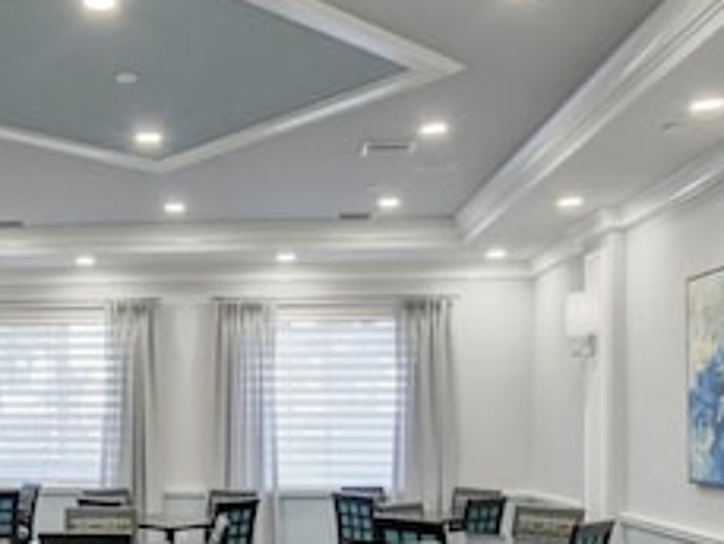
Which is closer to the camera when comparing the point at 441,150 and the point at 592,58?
the point at 592,58

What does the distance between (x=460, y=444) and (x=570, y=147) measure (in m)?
4.26

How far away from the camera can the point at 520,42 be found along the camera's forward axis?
4731 millimetres

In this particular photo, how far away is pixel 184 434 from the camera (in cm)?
888

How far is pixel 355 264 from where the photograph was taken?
30.0 ft

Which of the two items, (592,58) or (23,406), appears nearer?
(592,58)

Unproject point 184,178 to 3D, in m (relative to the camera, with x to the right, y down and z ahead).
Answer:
(-1.31, -0.68, 6.72)

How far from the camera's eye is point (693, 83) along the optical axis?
4725 mm

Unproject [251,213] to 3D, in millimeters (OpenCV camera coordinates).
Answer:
(-970, -483, 7900)

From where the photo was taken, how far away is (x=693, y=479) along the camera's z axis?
597 cm

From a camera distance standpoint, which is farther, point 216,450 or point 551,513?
point 216,450

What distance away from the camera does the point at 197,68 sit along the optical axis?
4.73 meters

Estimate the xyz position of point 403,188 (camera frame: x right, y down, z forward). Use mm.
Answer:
(245, -595, 7344)

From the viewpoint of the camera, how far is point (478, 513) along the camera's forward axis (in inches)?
284

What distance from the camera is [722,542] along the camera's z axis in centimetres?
560

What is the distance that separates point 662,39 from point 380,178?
2.84 meters

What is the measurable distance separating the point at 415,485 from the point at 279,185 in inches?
139

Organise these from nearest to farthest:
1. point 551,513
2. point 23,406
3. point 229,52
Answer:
point 229,52
point 551,513
point 23,406

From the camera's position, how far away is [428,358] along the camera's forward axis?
917 cm

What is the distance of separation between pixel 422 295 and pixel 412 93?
4.27 m

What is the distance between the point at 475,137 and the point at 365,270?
3.32 meters

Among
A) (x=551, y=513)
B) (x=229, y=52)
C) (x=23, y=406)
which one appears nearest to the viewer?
(x=229, y=52)

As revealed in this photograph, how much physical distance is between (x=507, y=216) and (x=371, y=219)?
143 centimetres
